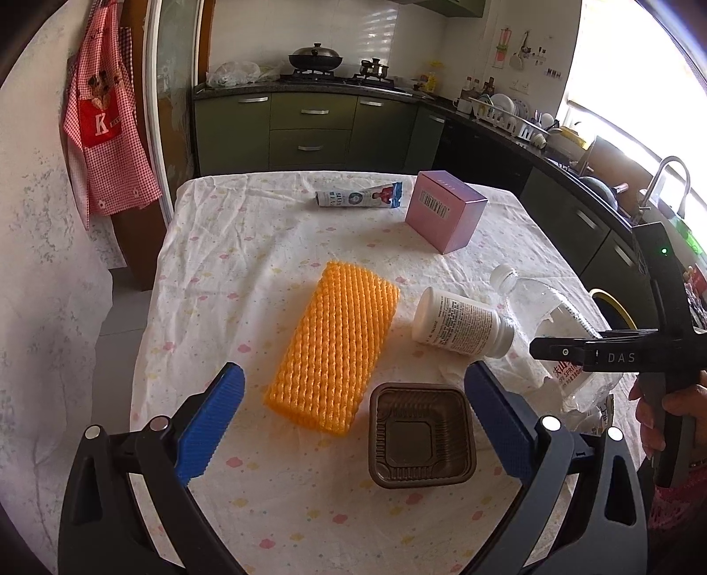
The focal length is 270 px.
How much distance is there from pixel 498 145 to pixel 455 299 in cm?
111.3

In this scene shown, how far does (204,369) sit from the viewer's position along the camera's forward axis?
0.179m

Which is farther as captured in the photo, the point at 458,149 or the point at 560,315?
the point at 458,149

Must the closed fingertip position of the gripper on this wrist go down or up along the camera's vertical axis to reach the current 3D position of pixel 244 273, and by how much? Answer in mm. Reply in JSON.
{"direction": "up", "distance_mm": 53}

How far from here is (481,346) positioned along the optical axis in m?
0.196

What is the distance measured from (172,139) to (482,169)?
1.340m

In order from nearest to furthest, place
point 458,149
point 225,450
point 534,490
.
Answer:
point 534,490, point 225,450, point 458,149

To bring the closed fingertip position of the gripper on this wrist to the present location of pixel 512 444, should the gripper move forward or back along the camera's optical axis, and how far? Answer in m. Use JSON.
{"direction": "back", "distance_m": 0.067}

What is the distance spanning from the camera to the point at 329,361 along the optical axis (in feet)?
0.569

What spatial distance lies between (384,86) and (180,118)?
120.1cm

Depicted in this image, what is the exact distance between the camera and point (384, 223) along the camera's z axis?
1.140ft

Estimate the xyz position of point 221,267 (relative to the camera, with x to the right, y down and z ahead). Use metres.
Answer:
(-0.131, -0.024, 0.253)

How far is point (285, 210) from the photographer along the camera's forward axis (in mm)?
334

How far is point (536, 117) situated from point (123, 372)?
2282mm

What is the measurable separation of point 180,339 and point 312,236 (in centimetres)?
18.3

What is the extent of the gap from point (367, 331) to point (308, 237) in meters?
0.154

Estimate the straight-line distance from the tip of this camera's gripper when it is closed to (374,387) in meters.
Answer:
0.075

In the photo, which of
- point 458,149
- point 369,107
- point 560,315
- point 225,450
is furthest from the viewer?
point 369,107

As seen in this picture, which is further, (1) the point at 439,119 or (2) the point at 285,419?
(1) the point at 439,119

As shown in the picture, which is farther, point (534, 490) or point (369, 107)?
point (369, 107)

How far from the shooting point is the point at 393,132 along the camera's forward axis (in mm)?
1424

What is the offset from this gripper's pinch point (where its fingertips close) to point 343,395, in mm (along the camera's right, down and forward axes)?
(-5, 29, 29)

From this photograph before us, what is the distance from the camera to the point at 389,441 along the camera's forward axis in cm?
16.5

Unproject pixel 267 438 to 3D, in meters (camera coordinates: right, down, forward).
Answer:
(-0.056, 0.097, 0.156)

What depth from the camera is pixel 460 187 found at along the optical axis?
0.960ft

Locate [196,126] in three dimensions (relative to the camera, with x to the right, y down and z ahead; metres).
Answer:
(-0.784, -0.840, 1.030)

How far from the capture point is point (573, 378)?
0.155 metres
